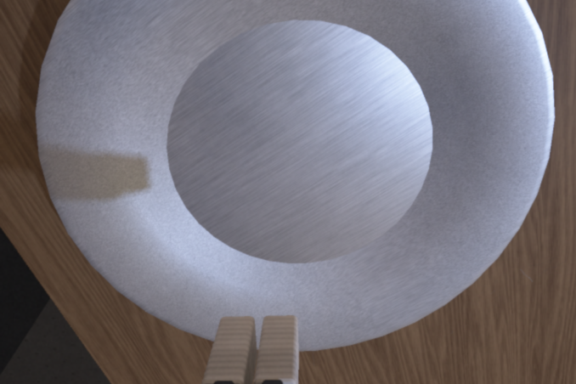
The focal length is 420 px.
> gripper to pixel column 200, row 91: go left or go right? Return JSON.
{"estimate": "left"}
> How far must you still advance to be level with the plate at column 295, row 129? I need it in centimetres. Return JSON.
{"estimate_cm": 9.6}
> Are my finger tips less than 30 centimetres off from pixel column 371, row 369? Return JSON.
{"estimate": true}
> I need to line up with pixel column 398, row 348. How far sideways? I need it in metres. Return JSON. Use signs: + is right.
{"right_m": 0.077}
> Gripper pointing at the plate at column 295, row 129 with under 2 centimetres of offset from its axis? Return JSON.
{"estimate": false}
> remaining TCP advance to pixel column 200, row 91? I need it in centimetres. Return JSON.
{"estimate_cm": 9.0}
